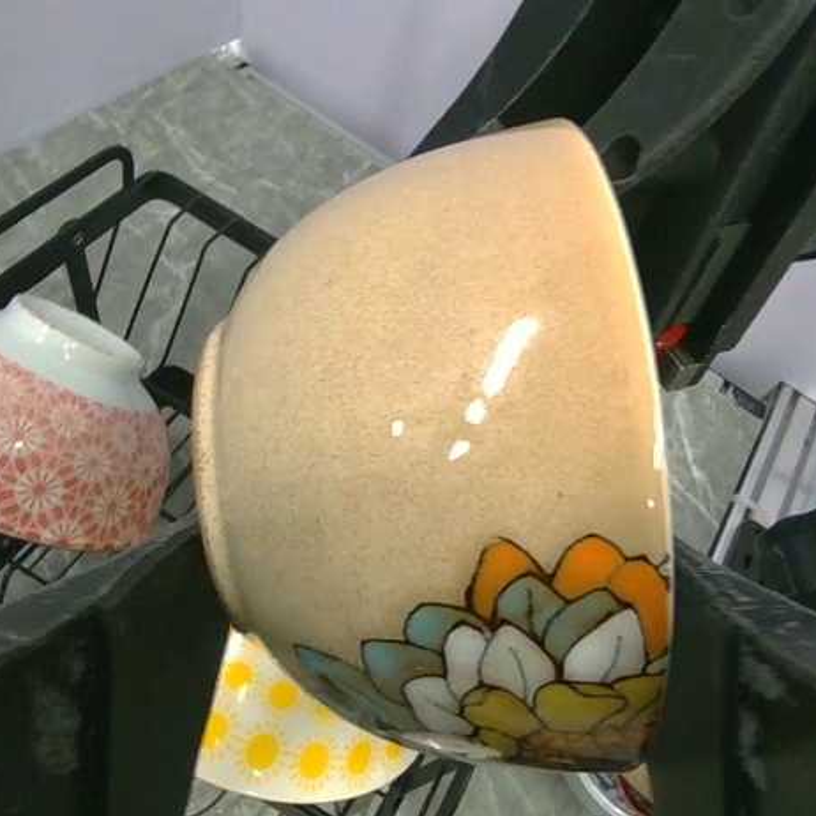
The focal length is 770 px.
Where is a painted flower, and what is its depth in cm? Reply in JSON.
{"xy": [514, 679], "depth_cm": 9.8}
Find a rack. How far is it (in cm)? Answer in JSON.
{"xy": [129, 290], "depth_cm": 63.0}
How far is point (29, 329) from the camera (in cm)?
25.1
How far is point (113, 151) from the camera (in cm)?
33.2
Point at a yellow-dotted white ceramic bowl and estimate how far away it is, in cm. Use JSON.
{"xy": [287, 755], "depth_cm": 22.4}
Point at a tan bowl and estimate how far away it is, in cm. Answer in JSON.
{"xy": [431, 486], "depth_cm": 9.3}
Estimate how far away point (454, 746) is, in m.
0.110
